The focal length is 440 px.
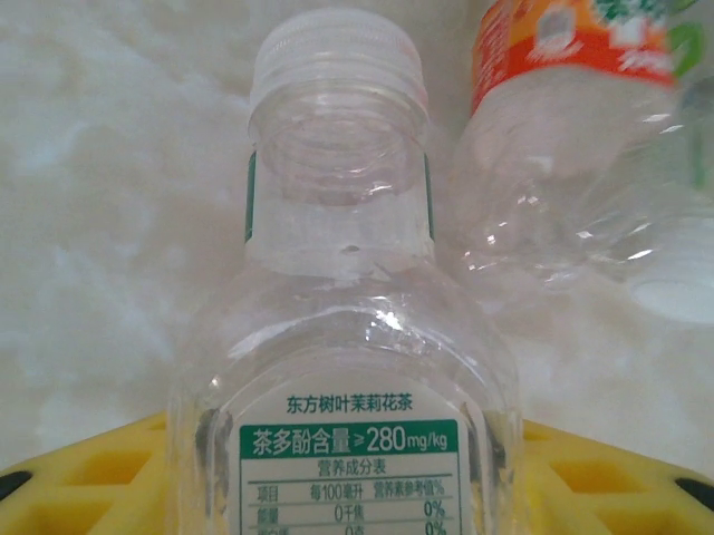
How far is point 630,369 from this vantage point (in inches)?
5.93

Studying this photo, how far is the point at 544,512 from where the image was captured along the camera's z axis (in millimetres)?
60

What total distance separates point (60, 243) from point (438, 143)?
137 mm

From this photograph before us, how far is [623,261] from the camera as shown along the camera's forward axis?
0.417 ft

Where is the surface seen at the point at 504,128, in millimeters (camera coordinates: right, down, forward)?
(42, -38, 117)

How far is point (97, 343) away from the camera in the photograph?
13.6 cm

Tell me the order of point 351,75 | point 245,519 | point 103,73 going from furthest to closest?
point 103,73 > point 351,75 > point 245,519

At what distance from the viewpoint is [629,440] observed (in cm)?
14.4

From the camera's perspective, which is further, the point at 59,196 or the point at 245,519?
the point at 59,196

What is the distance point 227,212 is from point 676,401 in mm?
168

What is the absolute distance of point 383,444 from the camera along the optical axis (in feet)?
0.202

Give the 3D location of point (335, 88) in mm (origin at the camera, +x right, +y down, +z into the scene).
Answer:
(-3, -35, 83)

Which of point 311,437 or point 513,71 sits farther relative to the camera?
point 513,71

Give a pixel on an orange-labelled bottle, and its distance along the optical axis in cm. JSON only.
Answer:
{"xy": [558, 89], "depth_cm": 11.2}

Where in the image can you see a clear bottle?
[346, 334]

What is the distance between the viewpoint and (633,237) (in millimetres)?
126

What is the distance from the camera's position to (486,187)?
123 millimetres

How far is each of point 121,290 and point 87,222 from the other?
0.027 m

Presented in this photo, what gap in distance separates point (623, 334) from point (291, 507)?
14.1 cm
